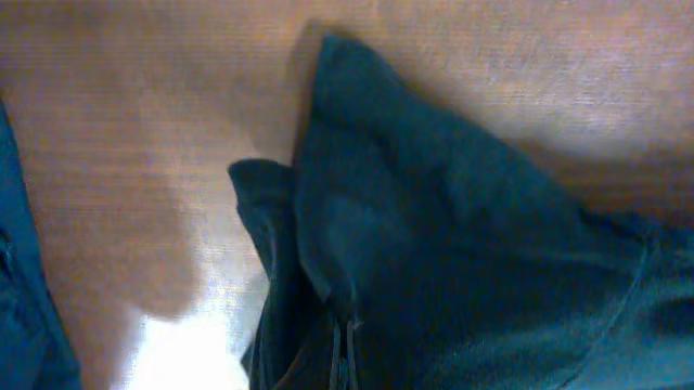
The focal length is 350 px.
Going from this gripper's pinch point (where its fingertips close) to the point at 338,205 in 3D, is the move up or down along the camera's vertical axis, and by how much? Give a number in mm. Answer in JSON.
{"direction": "up", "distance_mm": 29}

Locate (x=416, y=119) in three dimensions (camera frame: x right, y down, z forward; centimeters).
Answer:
(3.3, -3.6, 16.8)

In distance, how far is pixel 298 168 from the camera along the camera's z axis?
176 millimetres

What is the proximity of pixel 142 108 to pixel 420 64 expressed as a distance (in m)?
0.136

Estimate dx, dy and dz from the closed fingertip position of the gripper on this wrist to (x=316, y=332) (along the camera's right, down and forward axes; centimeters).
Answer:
(-0.6, -0.5, -2.0)

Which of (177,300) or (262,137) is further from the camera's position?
(177,300)

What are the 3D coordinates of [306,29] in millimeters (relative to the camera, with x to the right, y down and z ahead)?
(-19, -76, 160)

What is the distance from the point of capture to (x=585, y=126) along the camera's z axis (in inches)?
6.67

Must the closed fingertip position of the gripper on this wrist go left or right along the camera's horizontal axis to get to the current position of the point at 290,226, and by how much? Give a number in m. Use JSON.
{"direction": "left", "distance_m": 0.029}

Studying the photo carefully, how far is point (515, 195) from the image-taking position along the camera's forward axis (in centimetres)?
17.9

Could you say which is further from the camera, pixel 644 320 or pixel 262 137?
pixel 644 320

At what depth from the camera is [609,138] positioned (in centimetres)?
17.1

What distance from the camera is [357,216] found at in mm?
181

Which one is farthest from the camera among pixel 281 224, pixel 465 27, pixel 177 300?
pixel 177 300

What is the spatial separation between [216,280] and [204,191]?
52mm

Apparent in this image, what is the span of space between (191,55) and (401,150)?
0.109m

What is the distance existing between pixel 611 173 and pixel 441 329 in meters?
0.120

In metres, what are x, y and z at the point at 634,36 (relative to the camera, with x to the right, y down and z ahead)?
(0.130, -0.072, 0.157)

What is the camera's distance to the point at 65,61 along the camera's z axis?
0.166 meters

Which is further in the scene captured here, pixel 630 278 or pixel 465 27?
pixel 630 278

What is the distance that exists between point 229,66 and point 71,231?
0.128m

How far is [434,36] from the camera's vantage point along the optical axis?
16.0 cm

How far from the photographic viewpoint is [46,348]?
0.201 meters

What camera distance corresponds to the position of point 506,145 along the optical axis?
6.79 inches

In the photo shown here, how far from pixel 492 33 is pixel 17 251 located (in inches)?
10.26

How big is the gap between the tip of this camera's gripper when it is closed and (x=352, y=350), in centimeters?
2.9

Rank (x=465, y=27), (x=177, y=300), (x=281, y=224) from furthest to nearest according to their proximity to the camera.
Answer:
(x=177, y=300)
(x=281, y=224)
(x=465, y=27)
